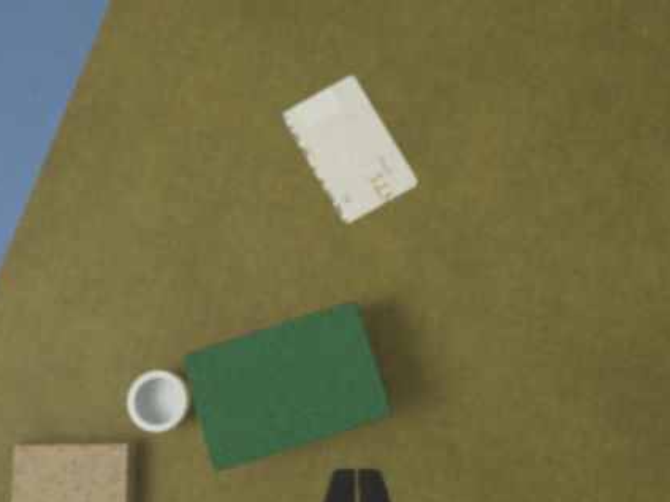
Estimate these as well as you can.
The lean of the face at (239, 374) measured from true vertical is 90°.
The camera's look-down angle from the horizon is 79°.
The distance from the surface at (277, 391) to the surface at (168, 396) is 8.0 cm.
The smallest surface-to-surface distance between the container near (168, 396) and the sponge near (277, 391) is 1.0 cm.
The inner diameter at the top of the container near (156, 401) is 2.8 cm.
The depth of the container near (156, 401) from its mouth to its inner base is 1.2 cm.
